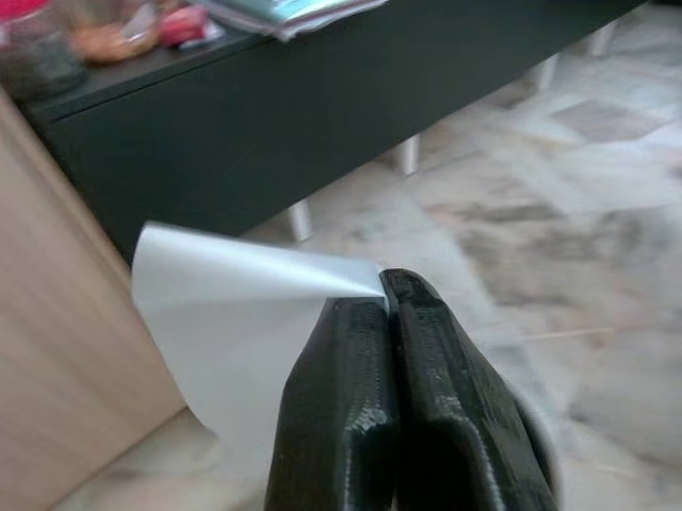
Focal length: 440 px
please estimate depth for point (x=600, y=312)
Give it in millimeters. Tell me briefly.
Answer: Seen from the camera, point (x=600, y=312) lies at a depth of 866 millimeters.
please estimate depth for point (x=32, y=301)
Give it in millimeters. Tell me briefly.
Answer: Seen from the camera, point (x=32, y=301) lies at a depth of 445 millimeters.
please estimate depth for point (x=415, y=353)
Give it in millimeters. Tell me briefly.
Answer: Seen from the camera, point (x=415, y=353) lies at a depth of 65 millimeters.
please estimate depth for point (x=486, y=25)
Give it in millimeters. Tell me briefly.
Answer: Seen from the camera, point (x=486, y=25) lies at a depth of 921 millimeters.
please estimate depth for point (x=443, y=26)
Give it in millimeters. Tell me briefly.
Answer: Seen from the camera, point (x=443, y=26) lies at a depth of 848 millimeters.
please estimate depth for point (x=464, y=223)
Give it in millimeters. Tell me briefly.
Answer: Seen from the camera, point (x=464, y=223) lies at a depth of 1051 millimeters.
